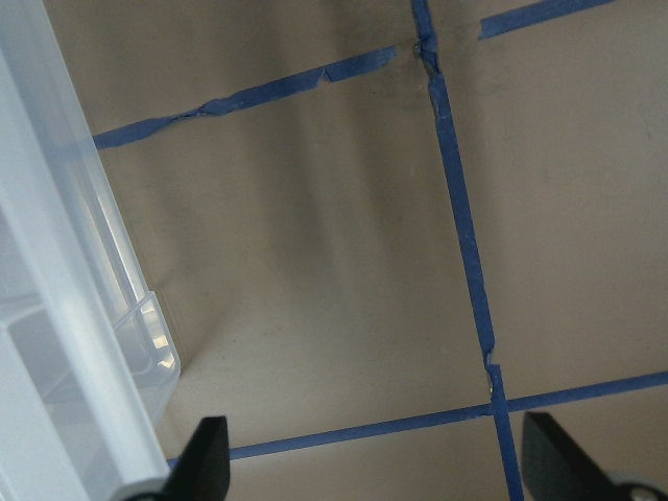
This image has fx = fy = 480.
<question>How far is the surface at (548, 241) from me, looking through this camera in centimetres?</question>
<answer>29.4</answer>
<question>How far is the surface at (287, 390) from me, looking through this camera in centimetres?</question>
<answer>34.2</answer>
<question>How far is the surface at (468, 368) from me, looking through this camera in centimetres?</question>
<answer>32.6</answer>
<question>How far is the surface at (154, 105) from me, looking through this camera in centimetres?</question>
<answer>28.7</answer>
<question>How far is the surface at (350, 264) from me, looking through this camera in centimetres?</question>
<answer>30.9</answer>
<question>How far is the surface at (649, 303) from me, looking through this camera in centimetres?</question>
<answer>30.2</answer>
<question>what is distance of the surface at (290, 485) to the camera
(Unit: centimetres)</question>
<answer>36.9</answer>
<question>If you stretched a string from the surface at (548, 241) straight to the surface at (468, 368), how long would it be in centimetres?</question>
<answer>10.0</answer>
